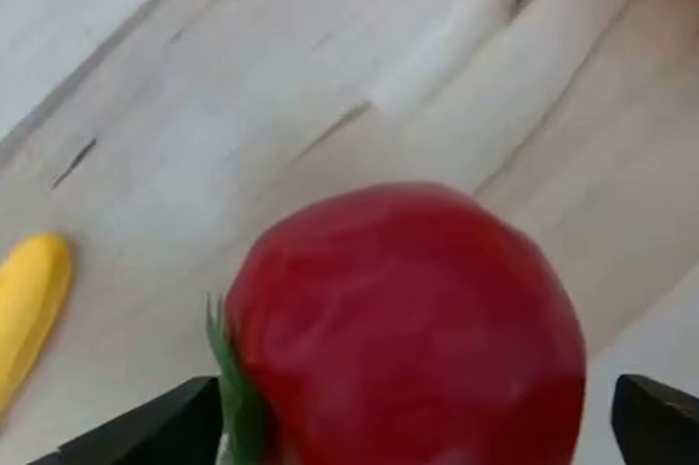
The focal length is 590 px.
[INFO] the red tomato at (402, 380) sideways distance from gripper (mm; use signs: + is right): -5
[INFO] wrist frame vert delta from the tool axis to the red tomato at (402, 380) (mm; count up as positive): +19
